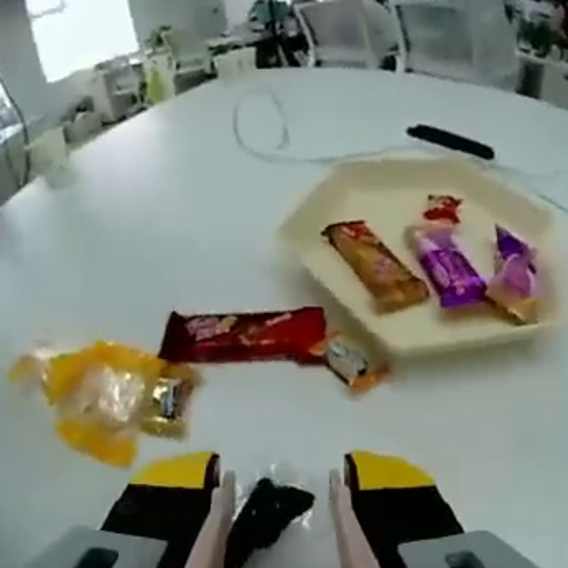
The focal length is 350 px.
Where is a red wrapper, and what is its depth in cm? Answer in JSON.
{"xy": [279, 333], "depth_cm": 19.5}
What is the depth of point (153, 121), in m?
0.63
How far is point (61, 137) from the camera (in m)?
0.45
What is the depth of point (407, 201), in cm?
27.8
